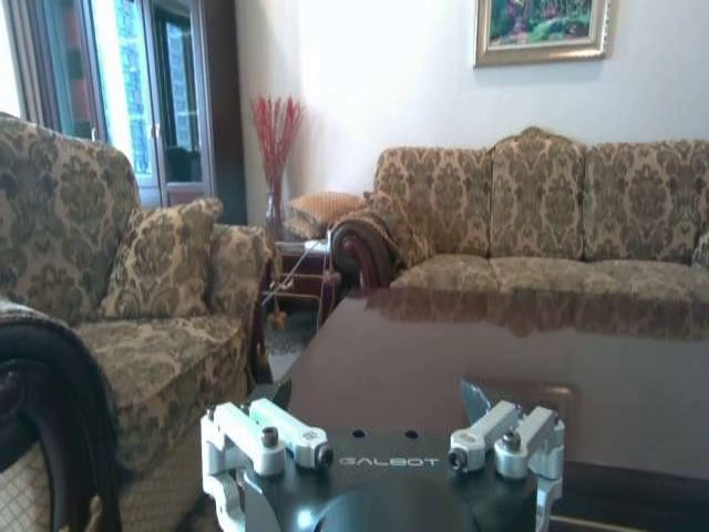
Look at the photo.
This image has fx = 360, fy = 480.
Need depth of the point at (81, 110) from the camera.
The z-distance from the camera to the point at (81, 110) is 289 centimeters.
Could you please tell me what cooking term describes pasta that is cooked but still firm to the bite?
Al dente
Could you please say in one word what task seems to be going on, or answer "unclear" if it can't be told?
Unclear
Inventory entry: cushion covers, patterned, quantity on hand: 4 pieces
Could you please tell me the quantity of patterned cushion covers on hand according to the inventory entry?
4 pieces
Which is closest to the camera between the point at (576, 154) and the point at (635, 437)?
Comparing how far the point at (576, 154) and the point at (635, 437) are from the camera, the nearer is the point at (635, 437).
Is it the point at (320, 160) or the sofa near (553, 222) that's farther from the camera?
Looking at the point at (320, 160) and the sofa near (553, 222), the one further back is the point at (320, 160).
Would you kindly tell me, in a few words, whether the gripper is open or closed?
It is open.
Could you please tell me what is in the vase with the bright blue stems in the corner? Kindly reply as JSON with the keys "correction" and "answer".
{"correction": "The stems are red, not bright blue.", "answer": "Thin, dried-looking red stems"}
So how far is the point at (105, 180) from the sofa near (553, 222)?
The direct distance between the point at (105, 180) and the sofa near (553, 222) works out to 235 centimeters.
